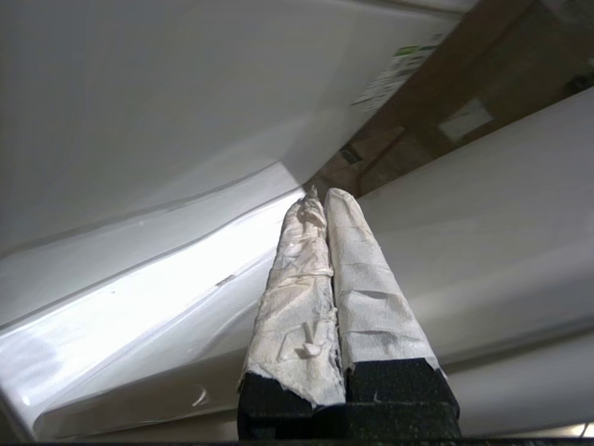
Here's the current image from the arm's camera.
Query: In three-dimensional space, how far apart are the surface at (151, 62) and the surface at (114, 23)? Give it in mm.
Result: 26 millimetres
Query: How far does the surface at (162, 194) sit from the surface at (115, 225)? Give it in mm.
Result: 41 millimetres
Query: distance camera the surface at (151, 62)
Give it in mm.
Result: 163 millimetres
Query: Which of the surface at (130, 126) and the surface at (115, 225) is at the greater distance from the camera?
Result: The surface at (115, 225)
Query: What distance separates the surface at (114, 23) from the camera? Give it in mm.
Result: 138 millimetres
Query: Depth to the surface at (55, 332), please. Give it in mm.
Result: 317 millimetres
